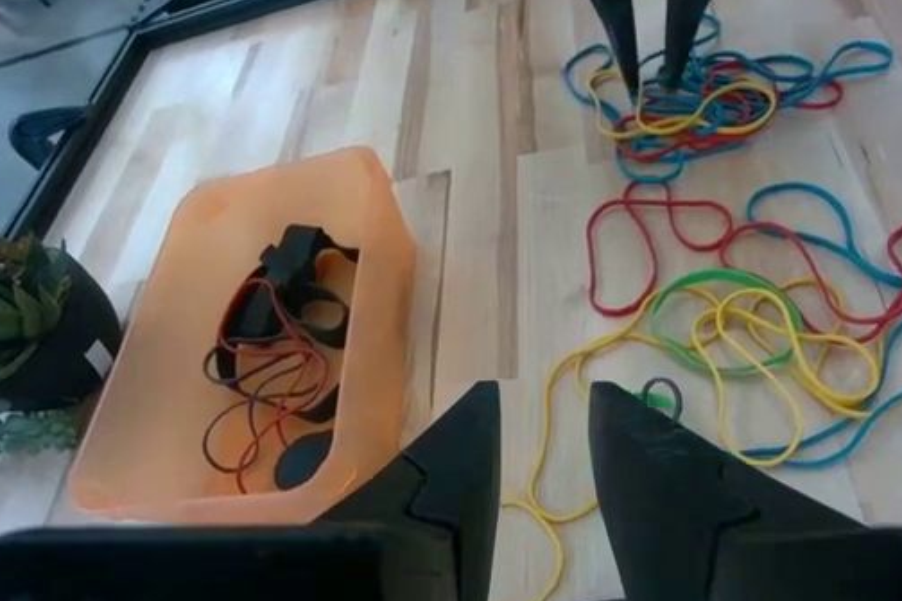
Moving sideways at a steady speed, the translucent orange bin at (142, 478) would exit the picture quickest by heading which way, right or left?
left
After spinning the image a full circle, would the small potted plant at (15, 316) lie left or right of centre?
left
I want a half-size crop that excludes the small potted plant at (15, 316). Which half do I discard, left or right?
left
